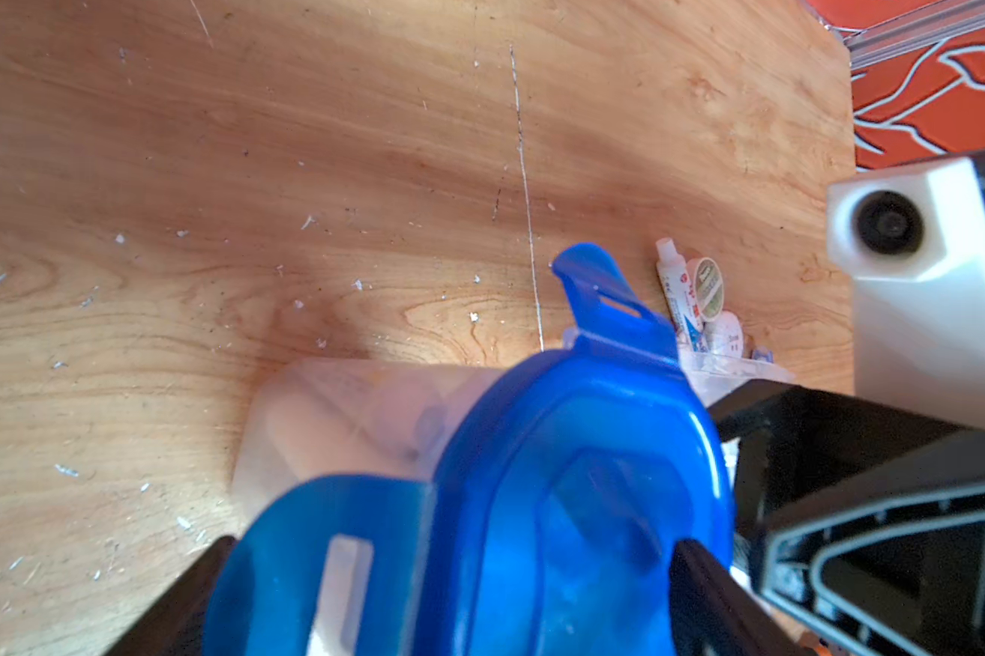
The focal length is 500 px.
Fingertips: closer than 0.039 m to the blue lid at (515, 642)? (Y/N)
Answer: Y
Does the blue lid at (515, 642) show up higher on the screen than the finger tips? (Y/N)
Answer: N
